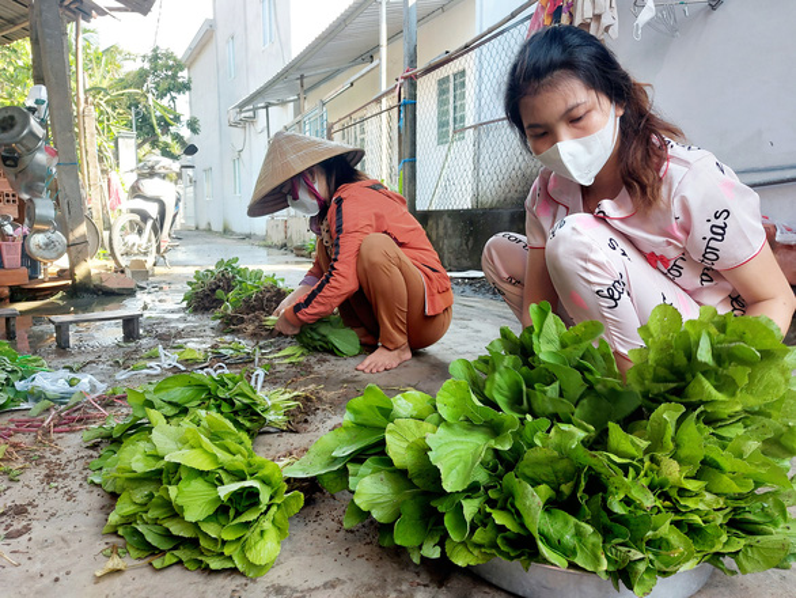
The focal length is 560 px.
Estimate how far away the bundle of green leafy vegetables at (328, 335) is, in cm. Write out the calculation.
Edge pixels: (295, 335), (361, 349)
Real size: about 35.9 cm
Apparent size = sqrt((361 - 295)^2 + (349 - 335)^2) = 67 px
Distance = focal length * real size / apparent size = 560 * 35.9 / 67 = 300.1 cm
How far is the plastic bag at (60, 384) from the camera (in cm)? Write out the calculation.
Edge pixels: (15, 386), (105, 386)
Real size: about 35.7 cm
Apparent size = 105 - 15 = 90 px
Distance = focal length * real size / apparent size = 560 * 35.7 / 90 = 222.1 cm
